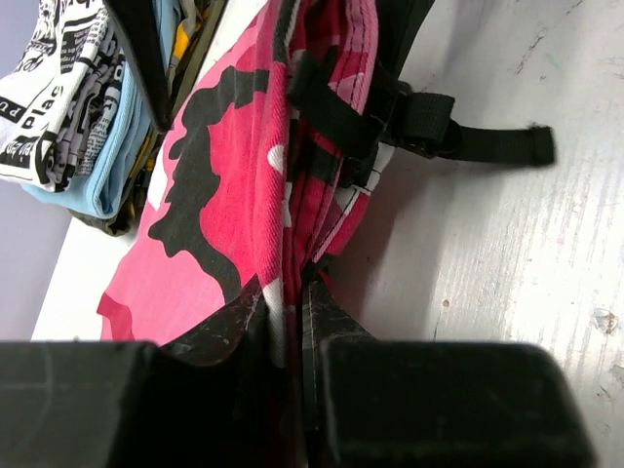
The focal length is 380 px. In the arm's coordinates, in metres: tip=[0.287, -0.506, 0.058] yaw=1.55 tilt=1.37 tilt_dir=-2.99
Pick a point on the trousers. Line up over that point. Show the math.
Trousers: pixel (210, 195)
Where the gripper would land: (347, 299)
Offset right in the picture ≈ -0.052 m
Offset up in the picture ≈ 0.056 m
Picture right, in the arm's axes = (cos(yaw), sin(yaw)) = (cos(1.55), sin(1.55)) = (0.021, 1.000)
Picture up, in the arm's axes = (-sin(yaw), cos(yaw)) = (-1.000, 0.021)
Move = offset right × picture right + offset up × picture up = -0.052 × (0.021, 1.000) + 0.056 × (-1.000, 0.021) = (-0.057, -0.051) m
New position = tip + move = (0.287, -0.506) + (-0.057, -0.051) = (0.230, -0.557) m
Distance to move = √((-0.057)² + (-0.051)²) = 0.076 m
Lined up before moving (within 0.02 m)? 0.076 ≥ 0.02, so no
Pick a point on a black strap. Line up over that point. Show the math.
Black strap: pixel (487, 145)
Where the gripper would land: (347, 299)
Offset right in the picture ≈ 0.074 m
Offset up in the picture ≈ 0.040 m
Picture right, in the arm's axes = (cos(yaw), sin(yaw)) = (cos(1.55), sin(1.55)) = (0.021, 1.000)
Picture up, in the arm's axes = (-sin(yaw), cos(yaw)) = (-1.000, 0.021)
Move = offset right × picture right + offset up × picture up = 0.074 × (0.021, 1.000) + 0.040 × (-1.000, 0.021) = (-0.038, 0.075) m
New position = tip + move = (0.287, -0.506) + (-0.038, 0.075) = (0.249, -0.431) m
Distance to move = √((-0.038)² + 0.075²) = 0.084 m
Lined up before moving (within 0.02 m)? 0.084 ≥ 0.02, so no
